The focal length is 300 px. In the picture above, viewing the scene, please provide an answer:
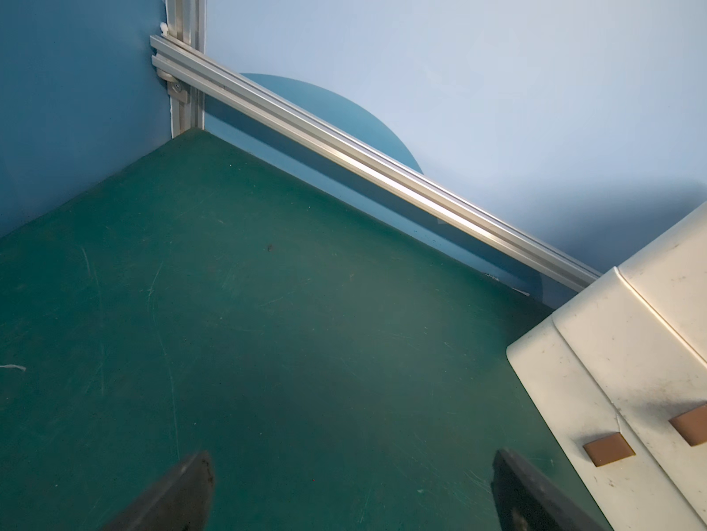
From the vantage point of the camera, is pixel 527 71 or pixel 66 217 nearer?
pixel 66 217

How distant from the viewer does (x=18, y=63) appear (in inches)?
9.87

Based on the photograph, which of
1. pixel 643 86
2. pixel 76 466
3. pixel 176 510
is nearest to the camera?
pixel 176 510

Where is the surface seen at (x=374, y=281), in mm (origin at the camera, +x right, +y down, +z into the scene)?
(26, 21, 368)

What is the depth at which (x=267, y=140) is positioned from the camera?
0.451 metres

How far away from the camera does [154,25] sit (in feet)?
1.205

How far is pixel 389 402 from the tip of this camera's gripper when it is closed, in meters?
0.193

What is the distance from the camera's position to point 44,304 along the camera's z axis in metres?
0.221

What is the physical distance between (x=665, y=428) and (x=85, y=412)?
43.6cm

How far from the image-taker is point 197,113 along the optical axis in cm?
43.7

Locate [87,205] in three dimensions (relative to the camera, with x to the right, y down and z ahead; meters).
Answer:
(-0.258, -0.053, 0.290)

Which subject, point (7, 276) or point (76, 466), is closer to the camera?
point (76, 466)

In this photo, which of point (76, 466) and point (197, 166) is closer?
point (76, 466)

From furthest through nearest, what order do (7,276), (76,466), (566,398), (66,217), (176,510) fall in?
(566,398), (66,217), (7,276), (76,466), (176,510)

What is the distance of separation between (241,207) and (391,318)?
0.222 m

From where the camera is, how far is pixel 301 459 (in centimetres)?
21.5

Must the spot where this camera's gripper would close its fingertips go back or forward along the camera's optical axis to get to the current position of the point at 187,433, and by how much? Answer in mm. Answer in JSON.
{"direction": "forward", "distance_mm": 109}

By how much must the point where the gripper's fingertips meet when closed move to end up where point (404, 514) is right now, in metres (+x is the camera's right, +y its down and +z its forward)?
(0.039, 0.121, 0.124)

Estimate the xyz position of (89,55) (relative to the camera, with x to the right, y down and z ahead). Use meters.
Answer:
(-0.261, -0.194, 0.305)

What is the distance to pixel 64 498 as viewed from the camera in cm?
15.9

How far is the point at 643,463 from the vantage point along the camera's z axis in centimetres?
24.8

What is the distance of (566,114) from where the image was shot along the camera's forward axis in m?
0.378

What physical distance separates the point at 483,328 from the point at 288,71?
1.343 feet

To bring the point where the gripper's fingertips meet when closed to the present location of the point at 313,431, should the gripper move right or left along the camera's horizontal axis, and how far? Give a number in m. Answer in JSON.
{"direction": "left", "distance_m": 0.031}

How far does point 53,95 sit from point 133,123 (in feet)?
0.322

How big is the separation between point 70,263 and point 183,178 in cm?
15.1

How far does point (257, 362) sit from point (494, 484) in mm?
207
